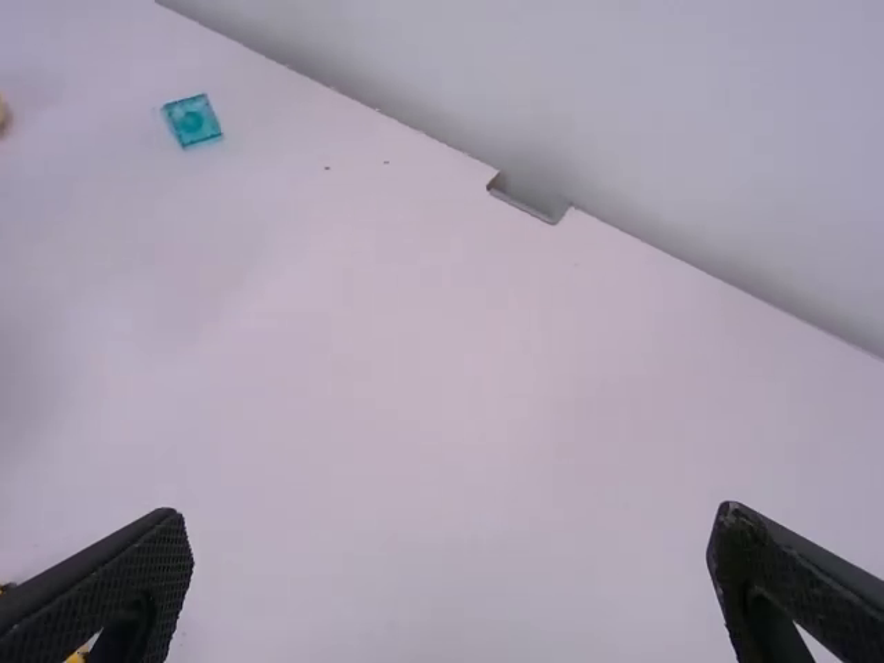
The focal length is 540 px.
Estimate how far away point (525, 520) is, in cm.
28.6
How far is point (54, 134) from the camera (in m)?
0.41
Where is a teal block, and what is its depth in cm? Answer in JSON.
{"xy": [191, 118], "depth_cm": 41.7}
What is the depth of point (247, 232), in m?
0.38
